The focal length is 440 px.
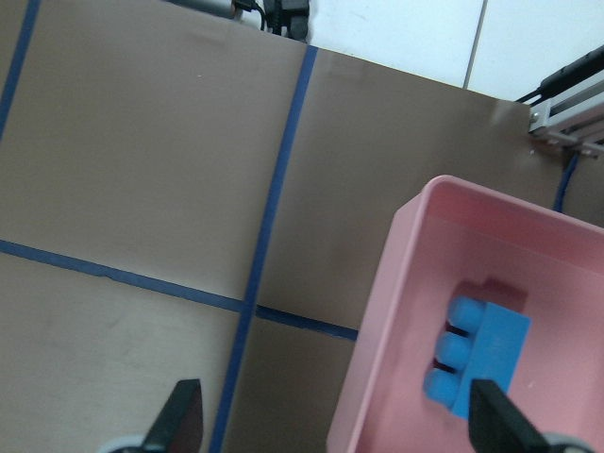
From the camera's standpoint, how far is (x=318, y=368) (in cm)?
37.7

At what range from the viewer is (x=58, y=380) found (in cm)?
36.7

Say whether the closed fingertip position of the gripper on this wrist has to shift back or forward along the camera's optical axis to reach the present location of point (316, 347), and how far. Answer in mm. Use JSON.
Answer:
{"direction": "forward", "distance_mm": 218}

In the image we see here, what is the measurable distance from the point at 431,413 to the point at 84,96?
1.334 feet

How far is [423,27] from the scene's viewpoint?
0.441m

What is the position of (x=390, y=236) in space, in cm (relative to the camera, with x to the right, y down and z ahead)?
(7.3, 0.7, 37.4)

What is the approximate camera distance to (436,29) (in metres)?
0.440

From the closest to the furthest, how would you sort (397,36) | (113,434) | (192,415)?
(192,415) < (113,434) < (397,36)

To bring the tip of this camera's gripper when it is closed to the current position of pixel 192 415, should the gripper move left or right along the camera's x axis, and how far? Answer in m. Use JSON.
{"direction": "left", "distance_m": 0.047}

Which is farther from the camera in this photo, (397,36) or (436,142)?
(397,36)

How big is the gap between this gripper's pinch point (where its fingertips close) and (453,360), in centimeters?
22.5

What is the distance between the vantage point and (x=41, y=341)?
1.205 feet

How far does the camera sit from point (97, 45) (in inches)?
14.97

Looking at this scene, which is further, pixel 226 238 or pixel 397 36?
pixel 397 36

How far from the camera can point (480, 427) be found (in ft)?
0.442

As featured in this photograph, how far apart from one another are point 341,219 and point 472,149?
0.134m

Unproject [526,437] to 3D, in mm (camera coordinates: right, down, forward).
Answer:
(56, 53, 110)

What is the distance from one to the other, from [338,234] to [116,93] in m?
0.228

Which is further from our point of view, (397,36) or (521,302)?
(397,36)

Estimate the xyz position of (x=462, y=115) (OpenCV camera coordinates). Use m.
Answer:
(0.142, -0.101, 0.393)

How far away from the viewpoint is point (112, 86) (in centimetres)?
37.9

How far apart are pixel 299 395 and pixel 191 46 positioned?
318 mm

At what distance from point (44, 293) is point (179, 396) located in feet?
0.981

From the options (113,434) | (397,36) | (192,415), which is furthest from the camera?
(397,36)

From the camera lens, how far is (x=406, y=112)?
391 millimetres

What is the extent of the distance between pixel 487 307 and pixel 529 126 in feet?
0.553

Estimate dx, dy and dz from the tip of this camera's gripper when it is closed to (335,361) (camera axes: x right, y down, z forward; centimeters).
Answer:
(1.4, 5.8, 21.8)
